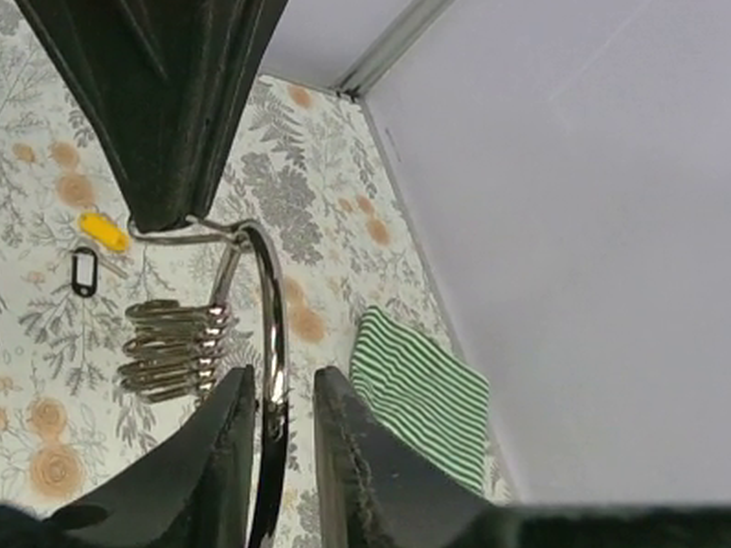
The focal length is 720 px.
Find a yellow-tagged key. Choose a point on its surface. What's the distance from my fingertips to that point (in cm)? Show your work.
Where the fingertips would meet: at (286, 378), depth: about 14.9 cm
Yellow-tagged key: at (96, 225), depth: about 64.4 cm
Forward = object depth - fingertip depth = 64.4 - 14.9 = 49.5 cm
Right of the fingertips: about -17.2 cm
Down from the fingertips: about -7.5 cm
Distance = sqrt(forward^2 + right^2 + down^2) = sqrt(49.5^2 + (-17.2)^2 + (-7.5)^2) = 52.9 cm
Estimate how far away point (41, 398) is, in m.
0.537
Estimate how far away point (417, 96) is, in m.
1.007
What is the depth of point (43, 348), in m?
0.557
